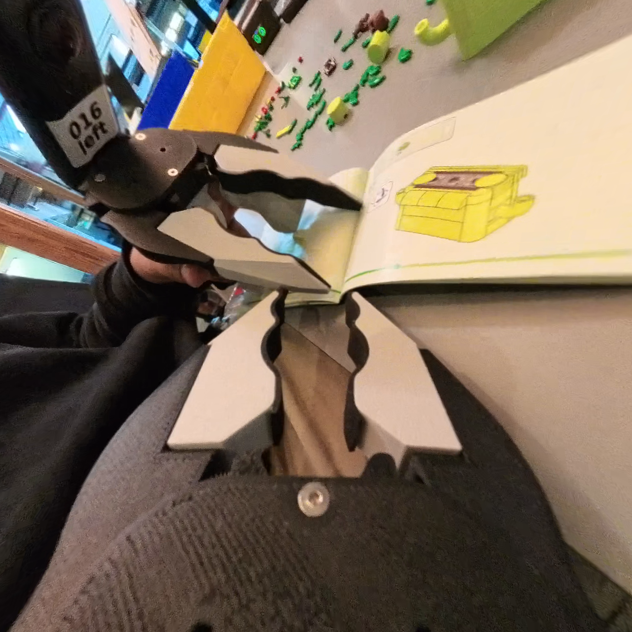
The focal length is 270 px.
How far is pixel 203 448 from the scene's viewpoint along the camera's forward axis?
0.06 m

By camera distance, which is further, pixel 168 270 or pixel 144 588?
pixel 168 270

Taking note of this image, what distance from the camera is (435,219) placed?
0.13 meters

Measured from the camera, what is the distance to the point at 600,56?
108mm

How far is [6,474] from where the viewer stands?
0.17m

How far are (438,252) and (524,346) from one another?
0.163 ft

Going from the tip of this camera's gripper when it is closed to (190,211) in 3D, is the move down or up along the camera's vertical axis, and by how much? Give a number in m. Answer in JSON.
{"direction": "up", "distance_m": 0.047}

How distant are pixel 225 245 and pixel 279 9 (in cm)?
93.5

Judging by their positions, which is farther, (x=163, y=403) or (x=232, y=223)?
(x=232, y=223)

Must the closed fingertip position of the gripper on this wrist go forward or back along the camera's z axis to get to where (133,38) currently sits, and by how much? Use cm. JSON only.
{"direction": "forward", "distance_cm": 96.3}

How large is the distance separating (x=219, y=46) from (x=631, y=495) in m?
0.75

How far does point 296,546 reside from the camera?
0.04 m

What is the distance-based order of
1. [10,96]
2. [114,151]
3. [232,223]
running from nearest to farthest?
1. [10,96]
2. [114,151]
3. [232,223]

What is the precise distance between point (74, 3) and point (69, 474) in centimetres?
23.8

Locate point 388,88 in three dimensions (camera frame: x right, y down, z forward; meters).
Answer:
(0.058, -0.183, 0.213)

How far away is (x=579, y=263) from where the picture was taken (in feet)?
0.28

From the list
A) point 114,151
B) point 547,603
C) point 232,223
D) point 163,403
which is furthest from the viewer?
point 232,223

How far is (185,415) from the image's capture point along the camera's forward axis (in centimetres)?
6.9

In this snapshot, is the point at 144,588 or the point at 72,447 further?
the point at 72,447

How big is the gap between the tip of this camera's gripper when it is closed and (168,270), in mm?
140

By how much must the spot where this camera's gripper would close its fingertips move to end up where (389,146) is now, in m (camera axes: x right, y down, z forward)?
(0.048, -0.095, 0.019)

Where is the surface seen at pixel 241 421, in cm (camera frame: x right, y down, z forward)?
(-1.9, 2.7, 6.8)

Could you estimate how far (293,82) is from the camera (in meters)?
0.39

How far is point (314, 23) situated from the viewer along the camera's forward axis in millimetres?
439

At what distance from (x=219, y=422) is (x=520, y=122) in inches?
6.69

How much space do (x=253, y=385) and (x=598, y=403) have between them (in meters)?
0.10

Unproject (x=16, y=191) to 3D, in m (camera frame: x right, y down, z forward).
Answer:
(-5.504, -2.284, 4.874)
